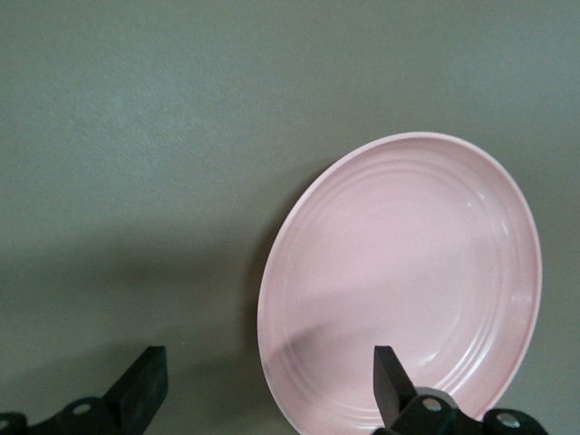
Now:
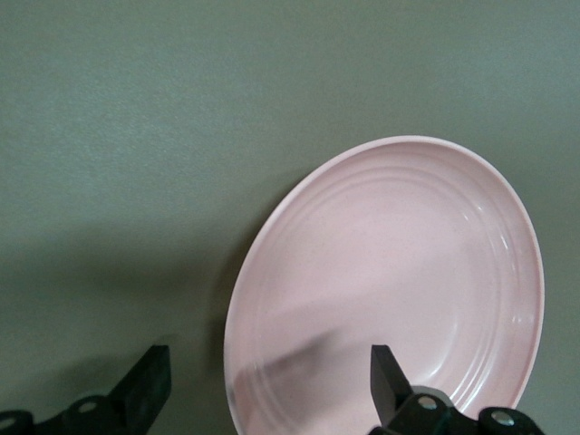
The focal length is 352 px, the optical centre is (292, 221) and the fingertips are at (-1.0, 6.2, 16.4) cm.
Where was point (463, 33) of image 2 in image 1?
[474, 39]
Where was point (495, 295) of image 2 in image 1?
[496, 279]
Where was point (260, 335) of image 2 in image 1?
[287, 319]
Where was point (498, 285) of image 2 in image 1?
[499, 270]
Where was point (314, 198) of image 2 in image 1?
[335, 187]
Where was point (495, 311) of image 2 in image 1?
[495, 294]
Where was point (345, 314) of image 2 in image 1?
[357, 301]
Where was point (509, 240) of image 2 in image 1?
[511, 229]
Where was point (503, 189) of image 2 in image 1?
[507, 184]
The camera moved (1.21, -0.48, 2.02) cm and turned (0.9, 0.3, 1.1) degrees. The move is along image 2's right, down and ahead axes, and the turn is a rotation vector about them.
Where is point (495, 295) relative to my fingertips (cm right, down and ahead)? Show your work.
In image 1: (496, 279)
Lens distortion: small, but the shift is too small to rely on once the turn is undone
Depth by eye ≈ 22.5 cm
Right of the camera = (x - centre x) * depth / focal length = (495 - 292) * 22.5 / 352 = 13.0 cm
Down from the camera = (y - centre y) * depth / focal length = (295 - 221) * 22.5 / 352 = 4.7 cm
From the fingertips = (right, down, depth) - fingertips = (13.0, 4.7, 22.5) - (-1.0, 6.2, 16.4) = (14.0, -1.5, 6.1) cm
Would closing now pinch that exact spot? no
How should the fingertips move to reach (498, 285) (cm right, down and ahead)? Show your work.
In image 1: (499, 270)
Lens distortion: small, but the shift is too small to rely on once the turn is undone
Depth by eye ≈ 22.4 cm
Right of the camera = (x - centre x) * depth / focal length = (498 - 292) * 22.4 / 352 = 13.1 cm
Down from the camera = (y - centre y) * depth / focal length = (285 - 221) * 22.4 / 352 = 4.1 cm
From the fingertips = (right, down, depth) - fingertips = (13.1, 4.1, 22.4) - (-1.0, 6.2, 16.4) = (14.1, -2.1, 6.0) cm
Would closing now pinch that exact spot? no
